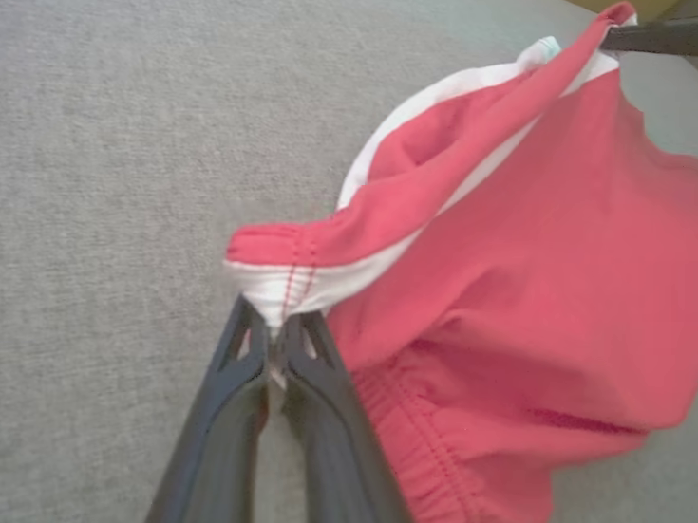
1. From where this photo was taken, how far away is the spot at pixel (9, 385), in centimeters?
about 11.0 cm
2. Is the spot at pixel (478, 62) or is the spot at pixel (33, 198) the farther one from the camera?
the spot at pixel (478, 62)
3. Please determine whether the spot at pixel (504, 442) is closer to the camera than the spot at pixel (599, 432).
yes
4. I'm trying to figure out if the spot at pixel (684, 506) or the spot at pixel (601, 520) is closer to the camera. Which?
the spot at pixel (601, 520)
